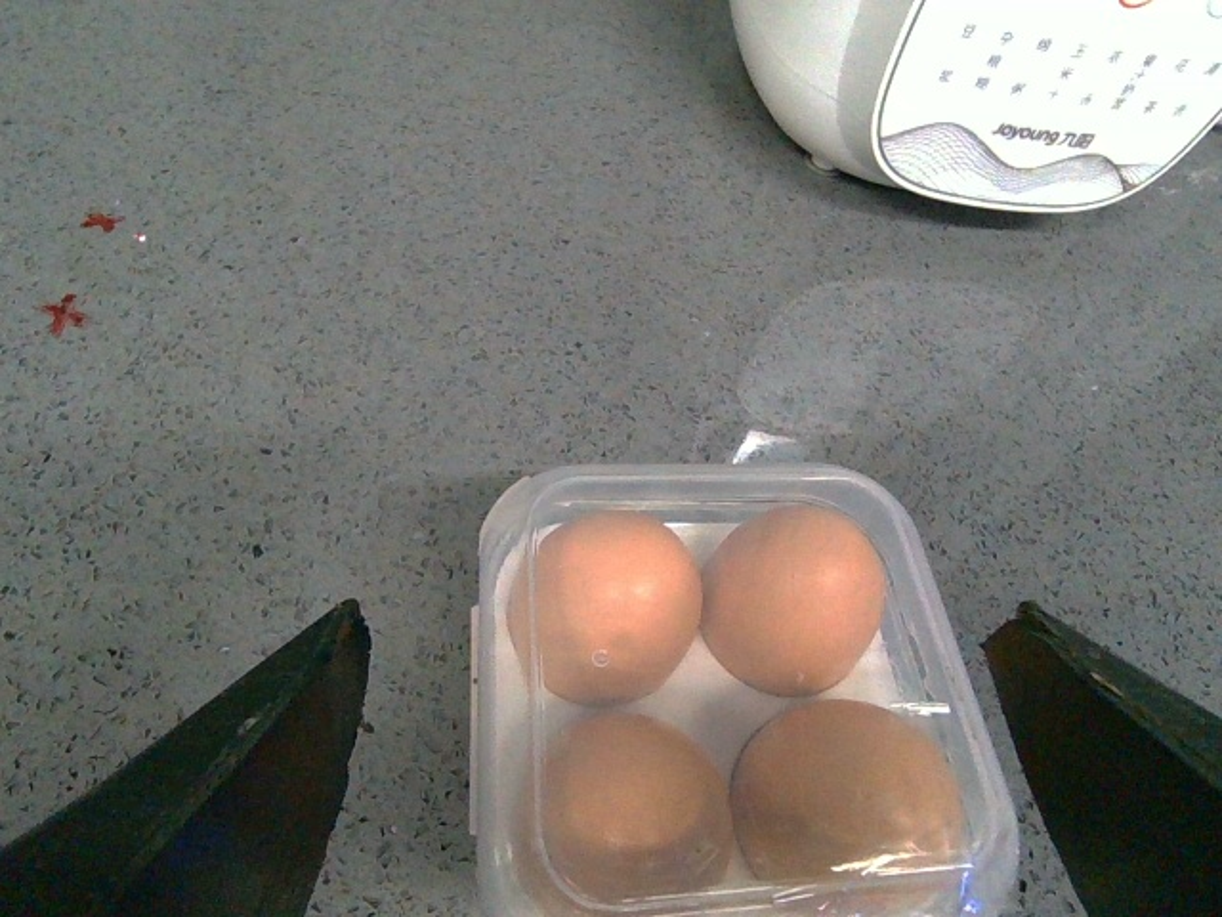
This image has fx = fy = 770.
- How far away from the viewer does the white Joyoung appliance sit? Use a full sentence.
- The white Joyoung appliance is at a depth of 29.6 cm.
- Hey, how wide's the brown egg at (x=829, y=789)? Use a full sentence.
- The brown egg at (x=829, y=789) is approximately 4.2 cm in width.
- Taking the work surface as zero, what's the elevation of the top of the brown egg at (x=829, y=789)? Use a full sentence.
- Measured up from the work surface, the highest point of the brown egg at (x=829, y=789) is at 6.1 cm.
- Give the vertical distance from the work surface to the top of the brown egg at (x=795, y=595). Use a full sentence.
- Measured up from the work surface, the highest point of the brown egg at (x=795, y=595) is at 6.2 cm.
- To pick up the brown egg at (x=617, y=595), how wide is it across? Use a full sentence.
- Edge to edge, the brown egg at (x=617, y=595) spans 3.4 cm.
